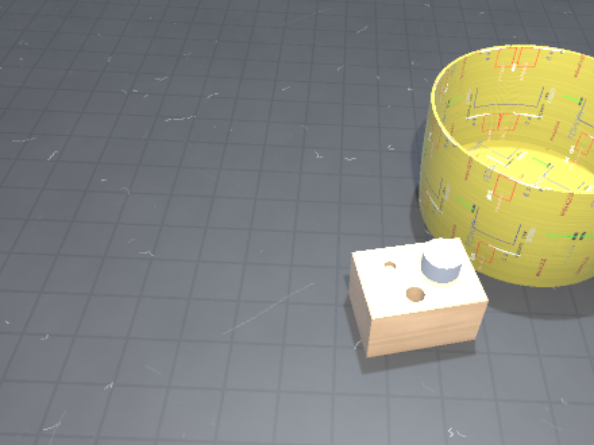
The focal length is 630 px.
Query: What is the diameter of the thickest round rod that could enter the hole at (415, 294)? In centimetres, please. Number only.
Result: 1.1
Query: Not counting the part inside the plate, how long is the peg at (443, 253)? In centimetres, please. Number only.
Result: 1.3
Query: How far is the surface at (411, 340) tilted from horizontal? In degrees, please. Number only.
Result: 90
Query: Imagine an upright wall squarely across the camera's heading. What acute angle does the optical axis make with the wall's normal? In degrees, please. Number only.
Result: 46
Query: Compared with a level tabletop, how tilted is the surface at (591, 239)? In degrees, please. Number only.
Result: 88
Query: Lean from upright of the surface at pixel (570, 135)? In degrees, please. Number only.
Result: 4
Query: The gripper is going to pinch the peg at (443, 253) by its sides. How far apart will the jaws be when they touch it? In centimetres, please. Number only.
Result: 2.3
